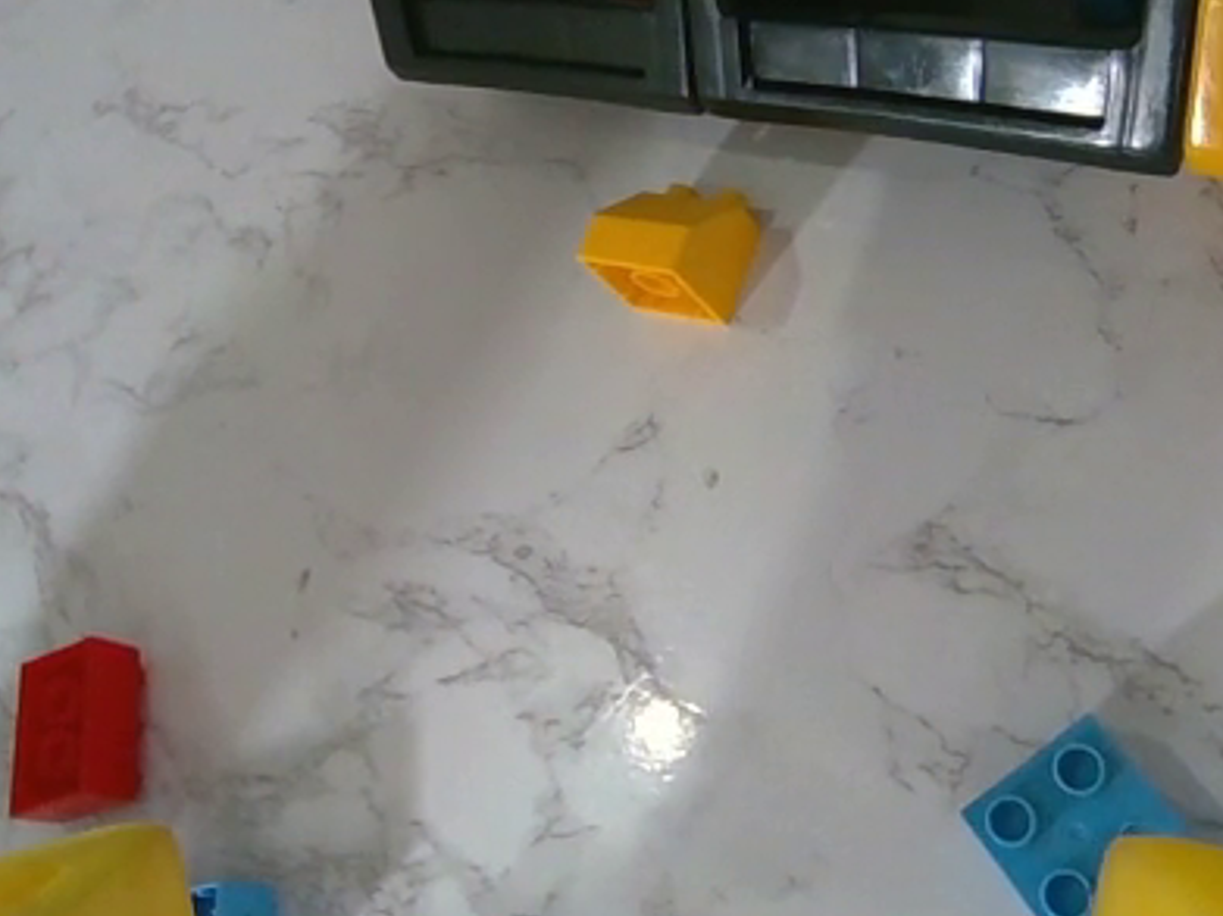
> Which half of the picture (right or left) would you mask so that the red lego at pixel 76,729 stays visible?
right
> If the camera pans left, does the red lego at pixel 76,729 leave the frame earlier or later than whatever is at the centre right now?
later
